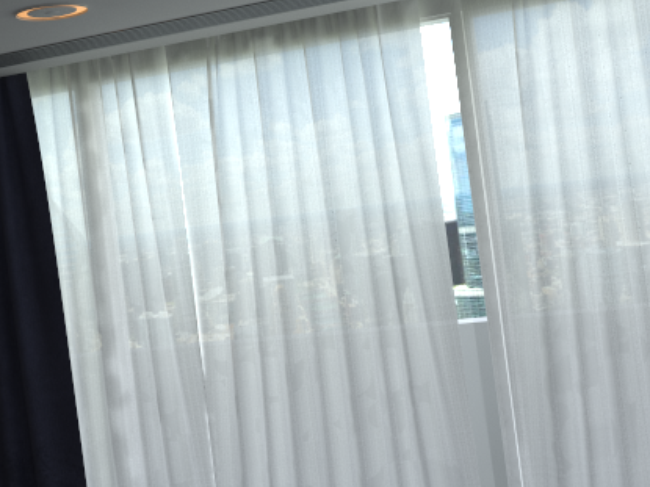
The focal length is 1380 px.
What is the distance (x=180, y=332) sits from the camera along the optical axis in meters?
5.82

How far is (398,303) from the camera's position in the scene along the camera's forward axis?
544cm

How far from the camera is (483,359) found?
549 centimetres

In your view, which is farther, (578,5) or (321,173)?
(321,173)

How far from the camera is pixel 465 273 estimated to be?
550 centimetres

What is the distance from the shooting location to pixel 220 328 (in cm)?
578

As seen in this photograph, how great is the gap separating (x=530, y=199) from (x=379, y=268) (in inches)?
26.4

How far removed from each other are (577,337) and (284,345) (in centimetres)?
117

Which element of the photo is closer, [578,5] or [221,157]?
[578,5]

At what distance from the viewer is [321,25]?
556cm

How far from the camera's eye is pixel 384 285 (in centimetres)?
552

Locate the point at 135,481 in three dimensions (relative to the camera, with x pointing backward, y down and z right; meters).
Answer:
(-5.94, 1.02, -0.81)

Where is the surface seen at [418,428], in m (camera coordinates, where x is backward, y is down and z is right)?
(-5.43, 0.71, 0.36)

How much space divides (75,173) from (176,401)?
1.09 metres

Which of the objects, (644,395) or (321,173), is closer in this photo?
(644,395)

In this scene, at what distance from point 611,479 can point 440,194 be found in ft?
4.02

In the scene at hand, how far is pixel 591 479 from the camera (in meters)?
5.19

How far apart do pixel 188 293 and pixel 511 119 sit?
1.53 meters

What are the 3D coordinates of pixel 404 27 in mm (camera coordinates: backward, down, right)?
(-5433, -848, 311)

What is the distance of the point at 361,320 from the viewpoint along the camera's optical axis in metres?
5.56

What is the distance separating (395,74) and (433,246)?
693mm
